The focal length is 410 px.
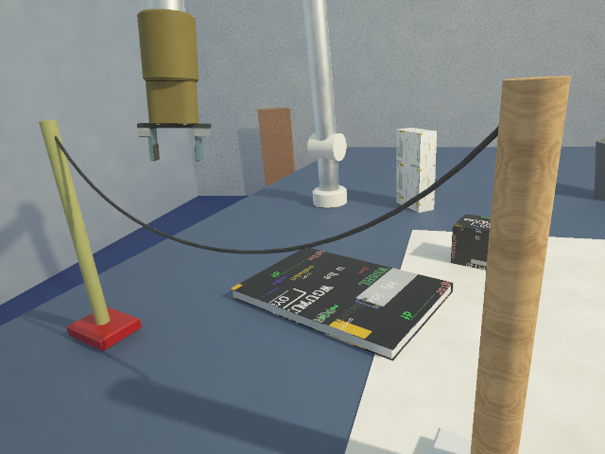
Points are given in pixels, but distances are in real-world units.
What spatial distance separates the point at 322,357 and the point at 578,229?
52.5 centimetres

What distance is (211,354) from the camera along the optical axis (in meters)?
0.44

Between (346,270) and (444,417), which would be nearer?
(444,417)

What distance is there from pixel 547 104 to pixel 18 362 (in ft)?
1.76

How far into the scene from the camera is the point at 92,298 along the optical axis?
1.530 feet

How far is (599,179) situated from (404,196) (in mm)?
372

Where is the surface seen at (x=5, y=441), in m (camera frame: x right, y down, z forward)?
(-0.251, 0.181, 0.348)

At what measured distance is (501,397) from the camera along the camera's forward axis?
22.8 cm

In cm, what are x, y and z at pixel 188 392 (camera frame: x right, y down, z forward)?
(-10.7, 15.5, 38.7)

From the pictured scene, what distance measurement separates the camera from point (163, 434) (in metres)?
0.34

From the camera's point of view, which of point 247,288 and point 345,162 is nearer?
point 247,288

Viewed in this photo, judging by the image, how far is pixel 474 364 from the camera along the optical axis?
39.1 cm

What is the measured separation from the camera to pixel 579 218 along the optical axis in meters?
0.73

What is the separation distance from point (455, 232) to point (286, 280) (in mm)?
245

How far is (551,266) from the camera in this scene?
565mm

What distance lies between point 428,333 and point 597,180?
609mm

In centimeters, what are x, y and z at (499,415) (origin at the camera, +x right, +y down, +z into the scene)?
(11.1, 10.7, 23.3)

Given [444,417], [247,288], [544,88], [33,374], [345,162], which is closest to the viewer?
[544,88]

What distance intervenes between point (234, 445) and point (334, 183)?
0.63 m

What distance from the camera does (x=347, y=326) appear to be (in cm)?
44.1

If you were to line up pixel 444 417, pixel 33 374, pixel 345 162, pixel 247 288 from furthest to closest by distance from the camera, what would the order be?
pixel 345 162, pixel 247 288, pixel 33 374, pixel 444 417

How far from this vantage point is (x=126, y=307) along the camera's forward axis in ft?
1.79

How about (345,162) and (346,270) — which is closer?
(346,270)
